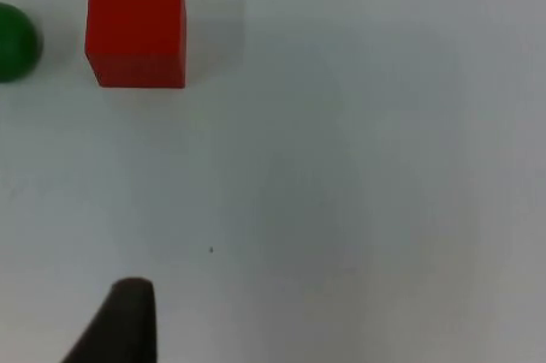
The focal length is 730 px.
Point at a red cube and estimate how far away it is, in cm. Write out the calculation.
Location: (136, 11)
Opposite edges: (87, 30), (184, 30)
Size in the image = 184 - 87 = 97 px
Physical size ≈ 4.9 cm
Distance from the camera = focal length · physical size / size in the image = 730 · 4.9 / 97 = 36.9 cm
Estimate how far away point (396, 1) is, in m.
0.425
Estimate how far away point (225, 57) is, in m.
0.418
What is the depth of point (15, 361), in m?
0.368
